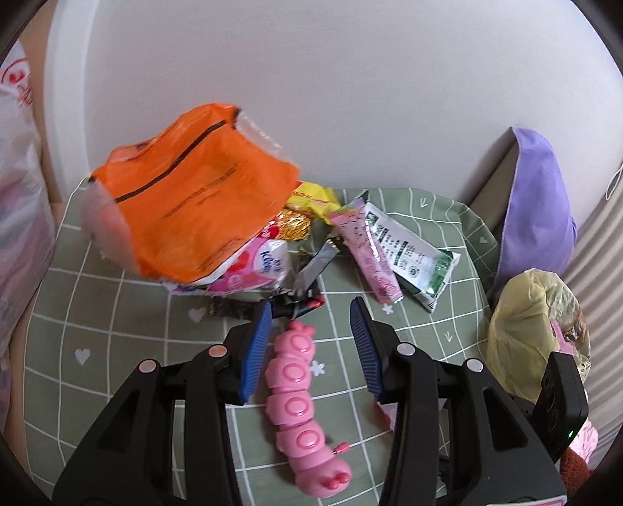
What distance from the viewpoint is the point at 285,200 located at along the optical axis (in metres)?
0.16

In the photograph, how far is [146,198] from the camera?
117 mm

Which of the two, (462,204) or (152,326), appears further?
(462,204)

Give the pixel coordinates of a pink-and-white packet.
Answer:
[257, 268]

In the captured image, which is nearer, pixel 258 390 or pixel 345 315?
pixel 258 390

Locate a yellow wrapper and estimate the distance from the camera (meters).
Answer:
(312, 198), 0.255 meters

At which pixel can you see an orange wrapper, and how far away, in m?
(195, 202), 0.127 m

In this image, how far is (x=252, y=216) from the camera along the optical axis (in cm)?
13.8

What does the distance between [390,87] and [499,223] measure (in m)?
0.31

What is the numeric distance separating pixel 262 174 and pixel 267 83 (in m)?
0.12

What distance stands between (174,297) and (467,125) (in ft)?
1.35

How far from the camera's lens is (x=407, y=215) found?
0.958 feet

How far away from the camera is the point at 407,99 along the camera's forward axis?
0.737 feet

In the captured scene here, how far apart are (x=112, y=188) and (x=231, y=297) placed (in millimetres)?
122

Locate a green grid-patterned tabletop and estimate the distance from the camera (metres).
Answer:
(117,331), 0.126 metres

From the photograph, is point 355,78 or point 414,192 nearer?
point 355,78

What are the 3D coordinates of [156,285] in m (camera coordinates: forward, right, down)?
(0.164, -0.123, 0.029)

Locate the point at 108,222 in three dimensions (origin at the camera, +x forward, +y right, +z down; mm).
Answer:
(88, -99, -13)

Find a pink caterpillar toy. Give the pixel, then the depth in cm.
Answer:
(300, 409), 12.8 cm

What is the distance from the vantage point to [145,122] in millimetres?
185

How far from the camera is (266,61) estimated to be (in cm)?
17.5

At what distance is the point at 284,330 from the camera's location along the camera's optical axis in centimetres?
18.7
